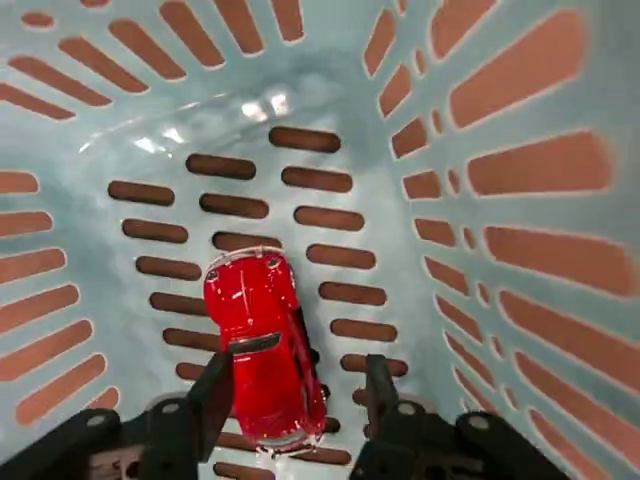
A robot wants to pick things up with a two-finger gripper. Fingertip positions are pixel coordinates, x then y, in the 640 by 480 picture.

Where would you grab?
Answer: [[230, 359], [331, 338]]

